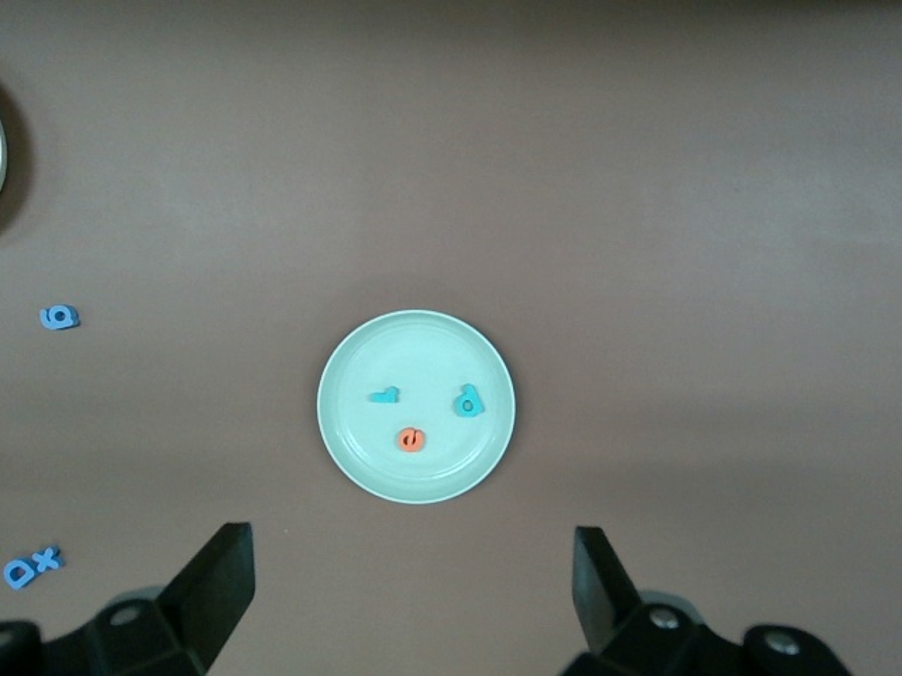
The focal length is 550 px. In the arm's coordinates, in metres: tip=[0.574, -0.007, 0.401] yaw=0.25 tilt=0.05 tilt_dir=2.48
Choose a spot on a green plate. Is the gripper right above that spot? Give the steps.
Green plate: pixel (415, 400)
Spot straight below the gripper: (452, 368)
Offset right in the image ≈ -0.039 m
Offset up in the image ≈ -0.033 m
Image right, in the arm's axes = (cos(yaw), sin(yaw)) = (cos(0.25), sin(0.25)) = (0.969, 0.247)
Image up, in the arm's axes = (-sin(yaw), cos(yaw)) = (-0.247, 0.969)
Move = offset right · image right + offset up · image up = -0.039 · (0.969, 0.247) + (-0.033) · (-0.247, 0.969) = (-0.030, -0.042) m
Target = tip + move = (0.574, -0.007) + (-0.030, -0.042) = (0.544, -0.049) m
Distance to move = √((-0.030)² + (-0.042)²) = 0.052 m
Lined up (within 0.02 m)? 0.052 ≥ 0.02, so no
